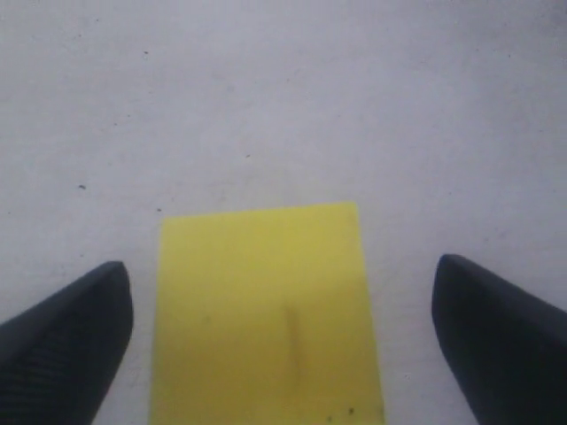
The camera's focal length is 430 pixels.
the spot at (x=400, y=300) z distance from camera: 7 inches
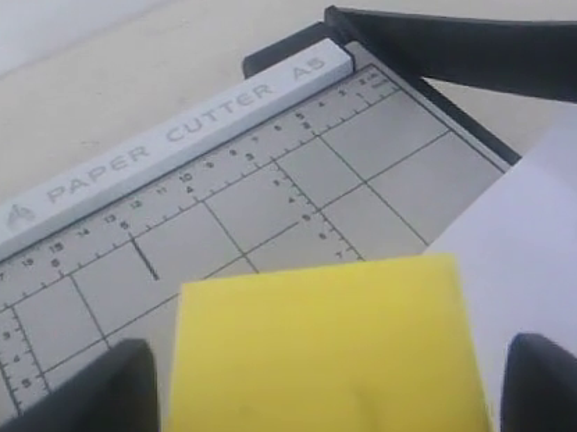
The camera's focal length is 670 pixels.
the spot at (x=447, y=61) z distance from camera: 9 inches
